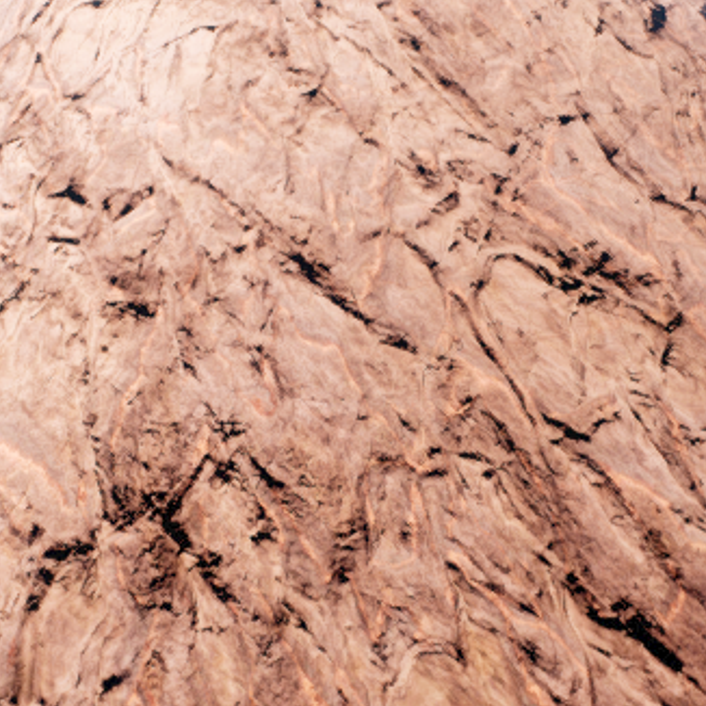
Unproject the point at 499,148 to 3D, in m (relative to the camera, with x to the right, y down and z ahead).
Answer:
(0.84, -1.14, 4.14)

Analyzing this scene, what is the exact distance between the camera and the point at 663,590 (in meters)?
2.70

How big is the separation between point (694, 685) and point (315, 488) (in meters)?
1.69

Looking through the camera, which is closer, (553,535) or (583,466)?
(553,535)

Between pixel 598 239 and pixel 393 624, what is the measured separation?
2.34 m

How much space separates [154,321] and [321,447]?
48.1 inches

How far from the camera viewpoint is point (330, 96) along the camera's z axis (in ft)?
14.7

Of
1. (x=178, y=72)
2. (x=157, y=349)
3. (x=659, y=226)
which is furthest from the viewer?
(x=178, y=72)

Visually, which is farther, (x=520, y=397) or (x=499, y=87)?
(x=499, y=87)

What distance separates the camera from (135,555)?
294 cm

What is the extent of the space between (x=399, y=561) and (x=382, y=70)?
124 inches

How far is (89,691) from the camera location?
2609 millimetres

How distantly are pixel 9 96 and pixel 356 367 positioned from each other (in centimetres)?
362

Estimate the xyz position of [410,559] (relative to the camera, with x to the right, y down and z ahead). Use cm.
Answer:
(24, 87, 280)

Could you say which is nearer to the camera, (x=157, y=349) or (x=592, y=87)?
(x=157, y=349)

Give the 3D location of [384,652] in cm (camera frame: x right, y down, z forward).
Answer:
(12, 117, 257)

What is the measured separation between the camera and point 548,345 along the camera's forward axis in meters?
3.41

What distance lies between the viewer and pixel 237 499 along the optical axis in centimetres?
306

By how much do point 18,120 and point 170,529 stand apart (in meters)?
3.45

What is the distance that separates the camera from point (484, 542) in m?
2.82

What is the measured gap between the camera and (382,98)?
444 centimetres

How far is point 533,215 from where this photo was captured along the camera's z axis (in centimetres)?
387

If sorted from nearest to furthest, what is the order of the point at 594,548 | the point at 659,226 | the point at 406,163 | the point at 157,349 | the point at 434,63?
the point at 594,548 → the point at 157,349 → the point at 659,226 → the point at 406,163 → the point at 434,63
